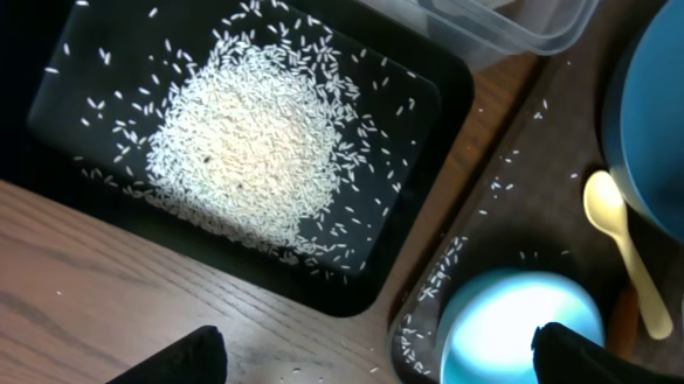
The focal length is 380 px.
1. How far to go forward till I'm level with the yellow spoon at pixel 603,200?
A: 8 in
B: 5 in
A: 8 in
2. Horizontal alignment with the black tray at pixel 40,167 requires moving which way, left or right?
A: right
B: left
B: left
3. I'd like the distance from the camera to the black tray at pixel 40,167.
A: 10 in
B: 17 in
A: 10 in
4. What lateral offset do the fingertips have to make up to be aligned with the yellow spoon?
A: left by 7 in
B: right by 7 in
B: right by 7 in
